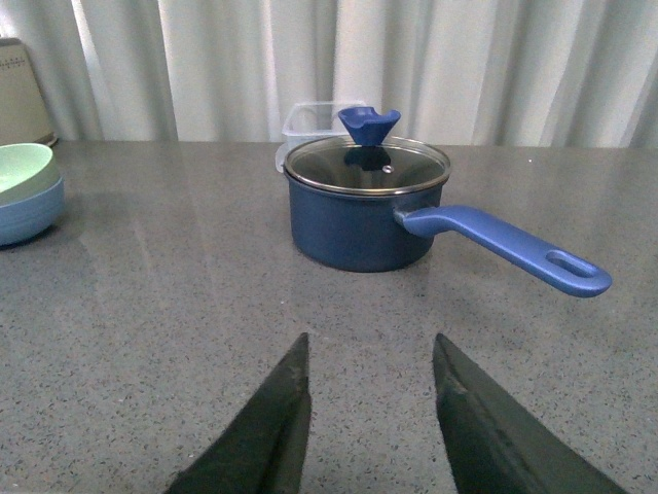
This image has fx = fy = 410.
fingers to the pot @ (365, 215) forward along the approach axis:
0.253 metres.
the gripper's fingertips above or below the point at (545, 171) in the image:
Below.
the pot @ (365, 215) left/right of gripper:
Right.
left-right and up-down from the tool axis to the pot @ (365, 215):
Right by 0.023 metres / down by 0.083 metres.
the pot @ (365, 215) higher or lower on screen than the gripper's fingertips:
Higher.
